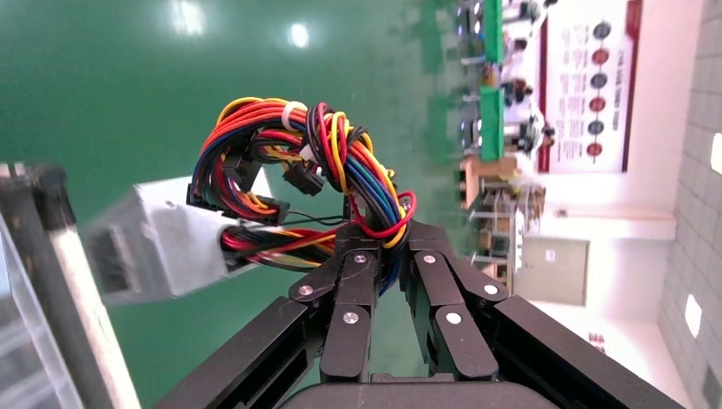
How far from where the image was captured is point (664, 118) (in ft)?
15.40

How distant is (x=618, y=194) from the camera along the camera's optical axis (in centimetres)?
500.2

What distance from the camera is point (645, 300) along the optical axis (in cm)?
491.1

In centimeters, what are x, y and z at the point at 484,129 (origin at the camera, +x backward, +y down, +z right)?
(-474.9, -101.0, 155.8)

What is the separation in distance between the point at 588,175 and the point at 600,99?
1032 mm

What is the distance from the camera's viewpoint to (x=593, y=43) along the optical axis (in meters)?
4.88

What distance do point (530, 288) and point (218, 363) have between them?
591.9 cm

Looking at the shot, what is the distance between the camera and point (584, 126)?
199.14 inches

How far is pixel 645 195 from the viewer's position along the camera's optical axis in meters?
4.88

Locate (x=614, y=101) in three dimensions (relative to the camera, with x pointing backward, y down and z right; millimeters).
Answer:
(-4898, -1424, 3342)

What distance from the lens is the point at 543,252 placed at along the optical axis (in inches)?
205.33

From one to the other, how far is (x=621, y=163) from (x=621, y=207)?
59.9 cm

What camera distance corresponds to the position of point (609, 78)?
4881 millimetres

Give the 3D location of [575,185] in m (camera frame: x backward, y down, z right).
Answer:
(-5.185, -0.330, 2.987)

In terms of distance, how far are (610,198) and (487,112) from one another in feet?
6.99

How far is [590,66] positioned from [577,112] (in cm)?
60.6

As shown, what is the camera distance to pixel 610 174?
5021mm

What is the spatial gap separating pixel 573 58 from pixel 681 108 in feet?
4.72
